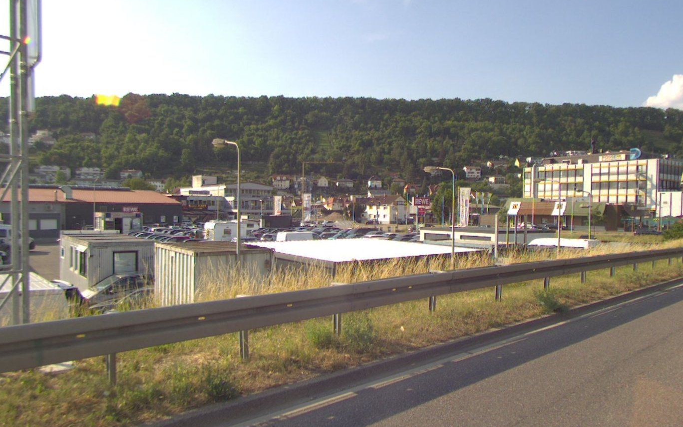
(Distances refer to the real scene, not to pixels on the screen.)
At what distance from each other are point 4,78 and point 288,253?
47.6ft

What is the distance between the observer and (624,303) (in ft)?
31.2

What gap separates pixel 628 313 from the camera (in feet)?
27.8

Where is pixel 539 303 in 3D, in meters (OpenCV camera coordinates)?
(3.14, 1.38, 7.94)

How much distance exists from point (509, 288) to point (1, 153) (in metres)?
8.49

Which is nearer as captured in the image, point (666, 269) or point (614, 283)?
point (614, 283)

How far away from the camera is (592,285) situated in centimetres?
1073

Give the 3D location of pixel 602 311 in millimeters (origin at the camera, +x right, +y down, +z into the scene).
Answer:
(4504, 1634, 8681)

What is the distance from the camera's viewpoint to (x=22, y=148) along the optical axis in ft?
15.1

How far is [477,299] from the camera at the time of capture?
827cm

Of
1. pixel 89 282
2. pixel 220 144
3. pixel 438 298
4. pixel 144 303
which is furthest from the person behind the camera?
pixel 89 282

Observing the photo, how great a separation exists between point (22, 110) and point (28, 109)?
73 millimetres

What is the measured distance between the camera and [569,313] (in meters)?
8.40

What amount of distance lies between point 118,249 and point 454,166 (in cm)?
1443

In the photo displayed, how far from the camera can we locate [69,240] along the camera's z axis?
23789 millimetres

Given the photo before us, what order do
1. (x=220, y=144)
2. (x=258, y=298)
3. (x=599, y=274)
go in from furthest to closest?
(x=220, y=144) > (x=599, y=274) > (x=258, y=298)

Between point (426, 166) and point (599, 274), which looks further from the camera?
point (426, 166)

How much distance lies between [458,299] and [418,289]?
225 cm

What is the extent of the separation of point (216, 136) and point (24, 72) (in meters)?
9.78

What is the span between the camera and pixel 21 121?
4.93 m

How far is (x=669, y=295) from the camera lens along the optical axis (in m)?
10.9

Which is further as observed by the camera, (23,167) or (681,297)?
(681,297)

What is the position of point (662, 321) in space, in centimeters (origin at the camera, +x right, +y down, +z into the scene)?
(496, 162, 781)
